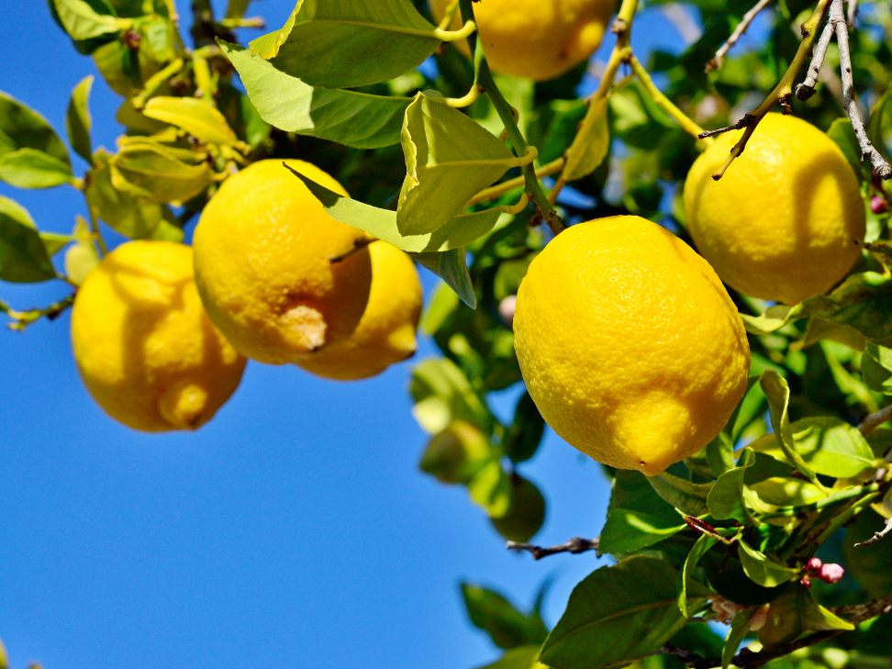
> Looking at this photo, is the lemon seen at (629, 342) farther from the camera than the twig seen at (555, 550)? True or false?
False
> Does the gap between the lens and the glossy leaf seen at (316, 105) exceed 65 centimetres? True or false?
False
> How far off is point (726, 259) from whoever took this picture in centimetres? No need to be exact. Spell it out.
Forty-five centimetres
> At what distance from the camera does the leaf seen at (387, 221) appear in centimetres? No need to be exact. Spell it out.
Thirty-eight centimetres
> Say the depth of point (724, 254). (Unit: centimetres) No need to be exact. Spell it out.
Forty-five centimetres
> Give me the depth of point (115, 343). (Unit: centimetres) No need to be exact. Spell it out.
Fifty-one centimetres
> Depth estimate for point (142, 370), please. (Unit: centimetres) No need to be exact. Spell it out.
Fifty-one centimetres
